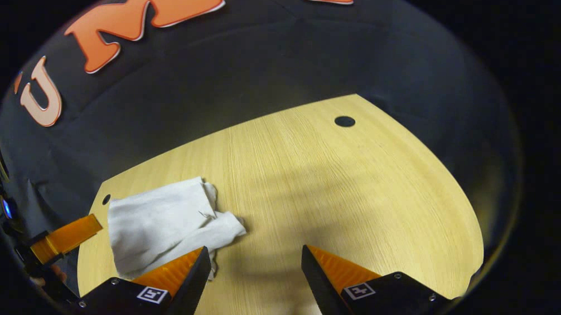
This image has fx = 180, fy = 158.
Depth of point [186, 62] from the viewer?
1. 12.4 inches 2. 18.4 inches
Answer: 1
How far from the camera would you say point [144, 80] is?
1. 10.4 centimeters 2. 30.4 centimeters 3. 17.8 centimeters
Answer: 2
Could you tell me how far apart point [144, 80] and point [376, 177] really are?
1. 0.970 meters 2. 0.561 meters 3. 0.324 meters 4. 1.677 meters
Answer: 2
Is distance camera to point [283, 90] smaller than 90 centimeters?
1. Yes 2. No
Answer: 1
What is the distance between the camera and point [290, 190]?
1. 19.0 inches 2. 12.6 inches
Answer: 2
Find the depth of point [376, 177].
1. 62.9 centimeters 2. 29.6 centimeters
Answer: 2
